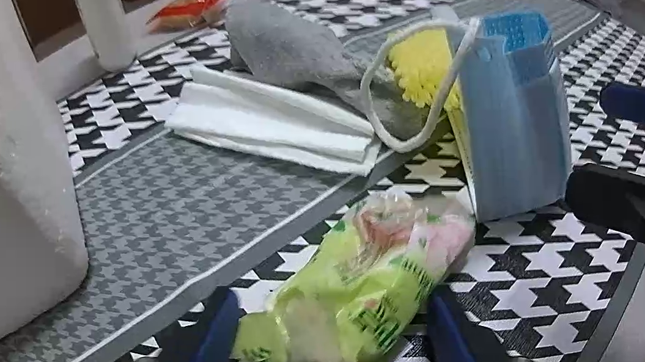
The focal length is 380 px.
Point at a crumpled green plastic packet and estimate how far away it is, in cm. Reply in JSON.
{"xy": [365, 294], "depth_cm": 10.2}
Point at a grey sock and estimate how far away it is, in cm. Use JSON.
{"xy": [286, 50], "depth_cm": 19.1}
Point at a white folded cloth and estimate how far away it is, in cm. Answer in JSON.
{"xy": [268, 123], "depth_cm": 19.1}
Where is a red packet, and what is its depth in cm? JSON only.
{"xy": [194, 4], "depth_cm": 30.0}
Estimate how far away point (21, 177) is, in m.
0.100
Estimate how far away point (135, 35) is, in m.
0.320
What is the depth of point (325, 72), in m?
0.182
